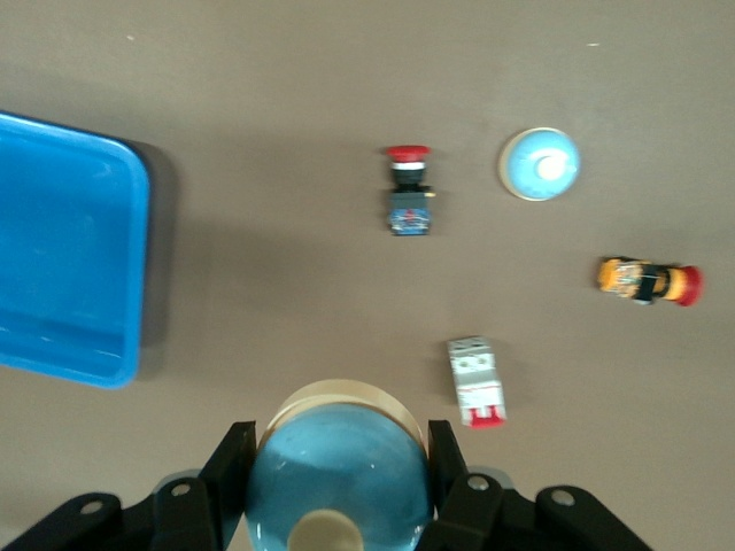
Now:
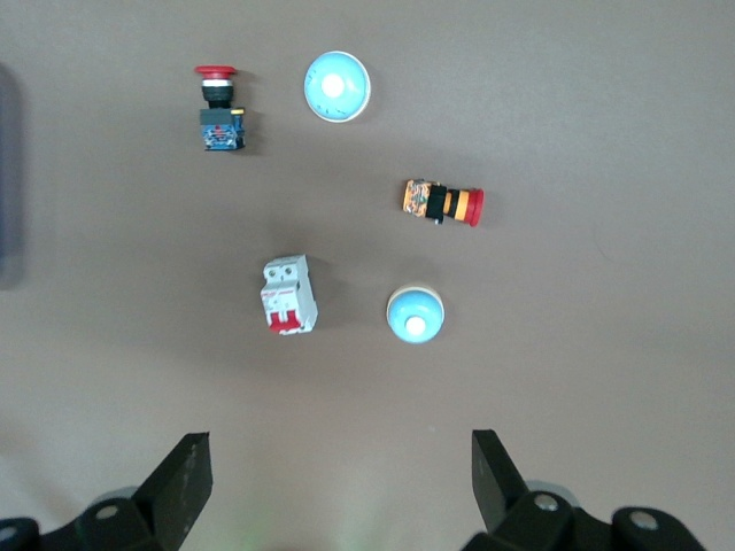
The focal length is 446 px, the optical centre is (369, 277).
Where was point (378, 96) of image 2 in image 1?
[583, 172]
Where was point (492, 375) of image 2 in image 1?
[679, 454]
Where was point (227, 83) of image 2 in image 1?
[423, 165]
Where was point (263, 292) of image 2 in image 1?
[460, 387]
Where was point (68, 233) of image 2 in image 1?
[218, 320]
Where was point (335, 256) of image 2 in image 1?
[518, 337]
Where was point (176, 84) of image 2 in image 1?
[355, 163]
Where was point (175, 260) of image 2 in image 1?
[337, 345]
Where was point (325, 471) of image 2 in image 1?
out of view
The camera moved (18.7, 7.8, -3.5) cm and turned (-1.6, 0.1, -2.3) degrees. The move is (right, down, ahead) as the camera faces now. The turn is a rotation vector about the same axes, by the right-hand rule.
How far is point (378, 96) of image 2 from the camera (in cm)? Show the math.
Match in image 1: (583, 172)
Lens distortion: small
Corrected for the turn = (583, 172) rotated by (1.6, -0.1, 2.3) degrees = (588, 168)
Disparity in x = 588 - 378 = 210 px
Pixels from centre = 588 - 369 = 219 px
Depth = (focal length · move right - pixels from centre · move ahead) / disparity = (446 · 18.7 - 219 · (-3.5)) / 210 = (8340.2 - (-766.5)) / 210 = 9106.7 / 210 = 43.4 cm
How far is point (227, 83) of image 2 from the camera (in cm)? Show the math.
Match in image 1: (423, 165)
Lens distortion: small
Corrected for the turn = (423, 165) rotated by (1.6, -0.1, 2.3) degrees = (427, 154)
Disparity in x = 427 - 227 = 200 px
Pixels from centre = 427 - 369 = 58 px
Depth = (focal length · move right - pixels from centre · move ahead) / disparity = (446 · 18.7 - 58 · (-3.5)) / 200 = (8340.2 - (-203)) / 200 = 8543.2 / 200 = 42.7 cm
